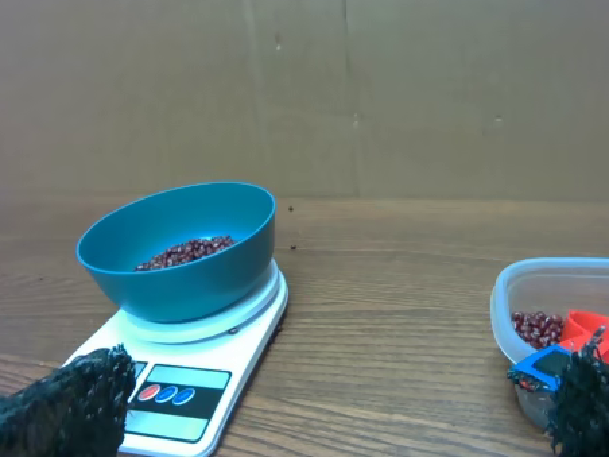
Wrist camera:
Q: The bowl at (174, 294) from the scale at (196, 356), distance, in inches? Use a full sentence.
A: The segment joining the bowl at (174, 294) and the scale at (196, 356) has a length of 2.2 in.
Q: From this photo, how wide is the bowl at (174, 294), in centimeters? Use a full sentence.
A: Edge to edge, the bowl at (174, 294) spans 13.8 cm.
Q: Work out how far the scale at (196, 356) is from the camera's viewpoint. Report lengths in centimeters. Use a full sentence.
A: The range from the camera to the scale at (196, 356) is 34.0 cm.
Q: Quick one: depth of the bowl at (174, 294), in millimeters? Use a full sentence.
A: In camera coordinates, the bowl at (174, 294) has a depth of 323 mm.
